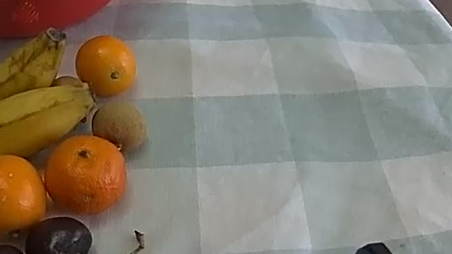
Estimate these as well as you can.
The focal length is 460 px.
Would the orange at (86,166) be cut away before the middle if you cropped the photo bit by bit from its left side?
Yes

Suppose the robot wants the green-and-white checked cloth at (321,116) to leave its view as fast as possible. Should it rotate the camera right or left?
Left

If you ran np.fliplr on the photo, which side would the orange at (86,166) appear on, right or left?
Right

To tow the green-and-white checked cloth at (321,116) toward the nearer side edge of the picture, do you pull it right?
Yes

